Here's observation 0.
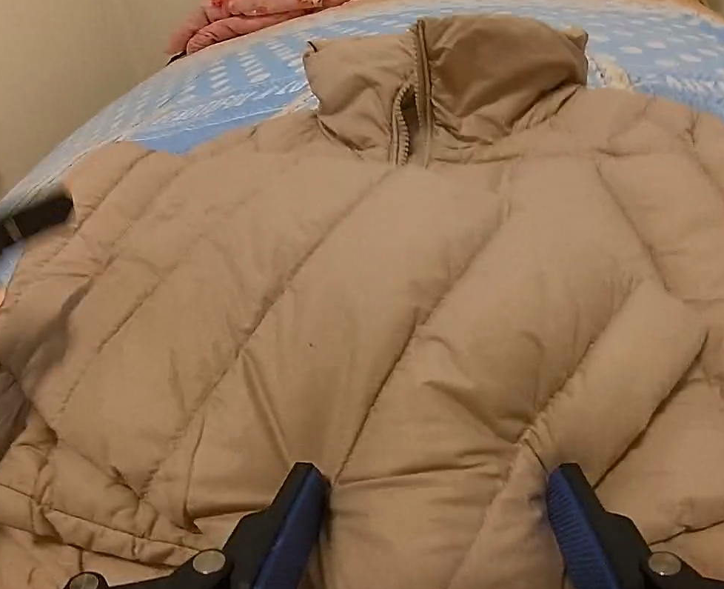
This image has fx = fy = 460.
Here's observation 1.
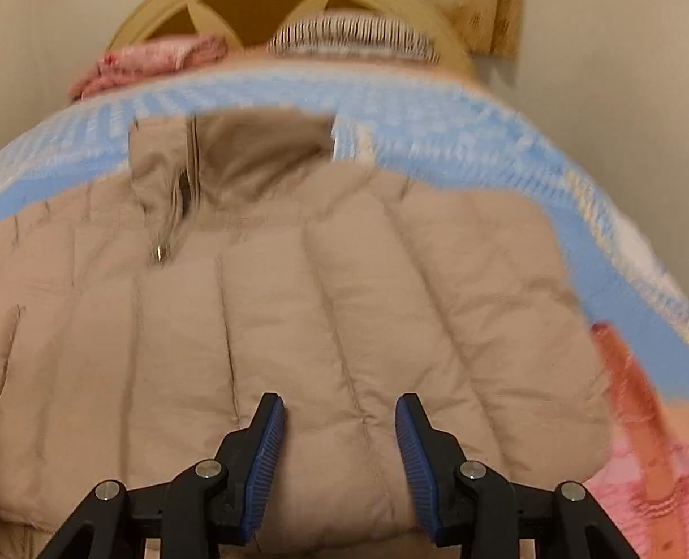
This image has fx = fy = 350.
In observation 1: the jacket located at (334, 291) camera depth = 6.0 inches
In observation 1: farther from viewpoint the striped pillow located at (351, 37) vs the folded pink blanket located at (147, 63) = the striped pillow
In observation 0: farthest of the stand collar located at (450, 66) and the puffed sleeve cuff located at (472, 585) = the stand collar
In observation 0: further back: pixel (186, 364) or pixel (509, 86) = pixel (509, 86)
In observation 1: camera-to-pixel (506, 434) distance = 4.5 inches
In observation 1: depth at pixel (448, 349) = 5.2 inches
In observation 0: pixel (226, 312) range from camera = 6.0 inches
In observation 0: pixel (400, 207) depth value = 6.3 inches
